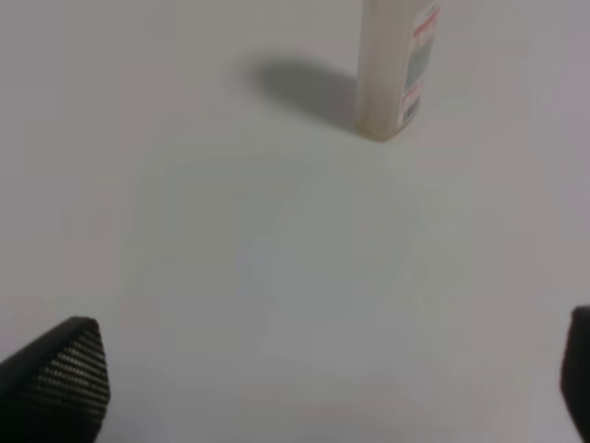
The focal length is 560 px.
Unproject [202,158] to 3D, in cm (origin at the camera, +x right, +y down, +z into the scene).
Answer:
(-7.6, -5.2, 43.3)

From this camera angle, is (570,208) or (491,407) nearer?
(491,407)

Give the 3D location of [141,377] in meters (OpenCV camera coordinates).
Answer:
(-0.090, 0.087, 0.319)

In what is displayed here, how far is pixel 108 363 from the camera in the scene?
0.324 metres

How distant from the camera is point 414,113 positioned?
1.515 feet

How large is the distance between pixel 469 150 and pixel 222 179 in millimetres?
196

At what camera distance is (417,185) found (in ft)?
1.377

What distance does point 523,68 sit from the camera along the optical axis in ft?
1.695

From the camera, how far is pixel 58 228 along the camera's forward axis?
0.386m

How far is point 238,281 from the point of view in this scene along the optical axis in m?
0.362

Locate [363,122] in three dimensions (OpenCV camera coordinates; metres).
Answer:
(0.051, -0.082, 0.446)

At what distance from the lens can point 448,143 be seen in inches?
17.73

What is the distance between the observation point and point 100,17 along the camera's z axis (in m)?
0.554

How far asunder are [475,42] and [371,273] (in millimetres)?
296

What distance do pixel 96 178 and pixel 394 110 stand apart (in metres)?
0.227

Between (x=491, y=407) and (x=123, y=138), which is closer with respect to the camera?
(x=491, y=407)

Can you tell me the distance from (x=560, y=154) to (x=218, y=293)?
289mm

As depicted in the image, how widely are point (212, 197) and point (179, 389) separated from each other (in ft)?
0.477

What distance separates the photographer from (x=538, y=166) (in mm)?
436

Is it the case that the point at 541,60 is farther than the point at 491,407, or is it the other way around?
the point at 541,60

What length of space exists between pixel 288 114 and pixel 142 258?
177mm
